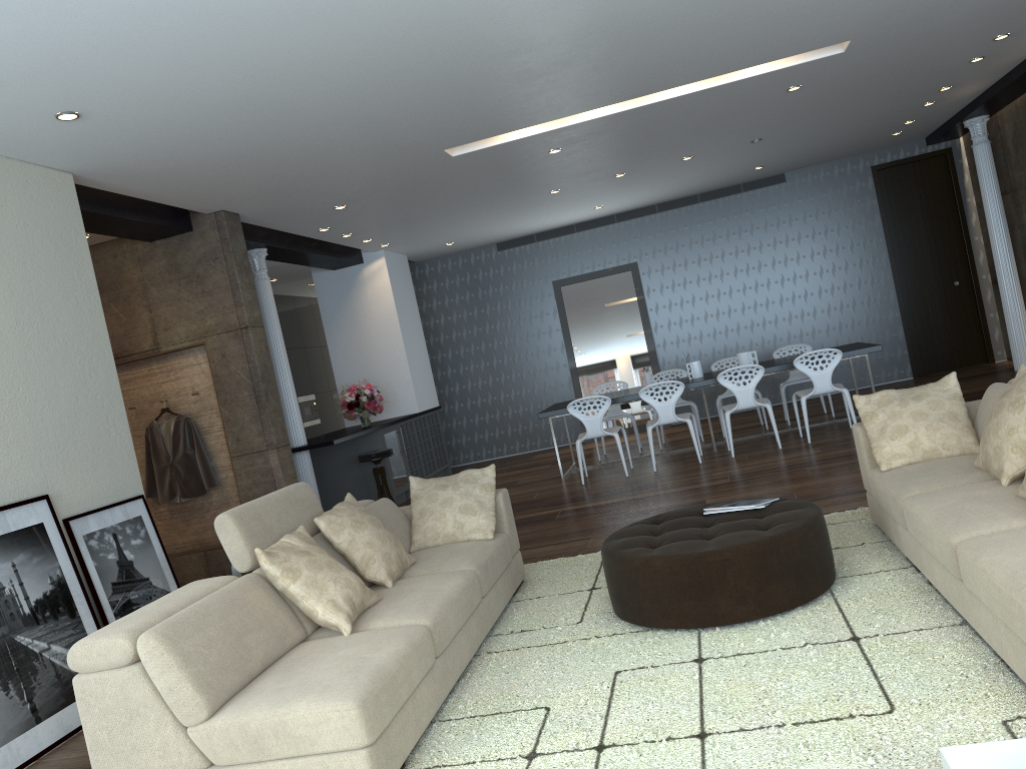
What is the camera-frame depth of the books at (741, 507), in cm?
438.0
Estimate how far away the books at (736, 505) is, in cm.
439.8
